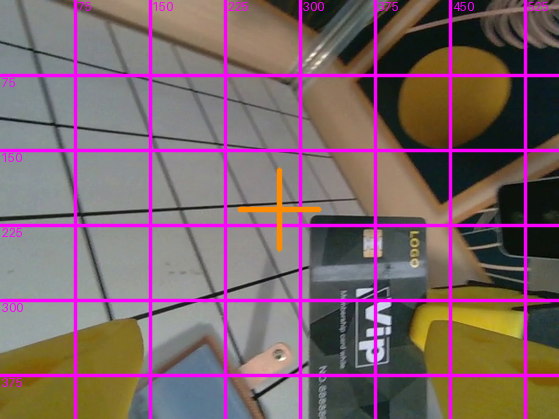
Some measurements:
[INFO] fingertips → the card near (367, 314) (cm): 5.3
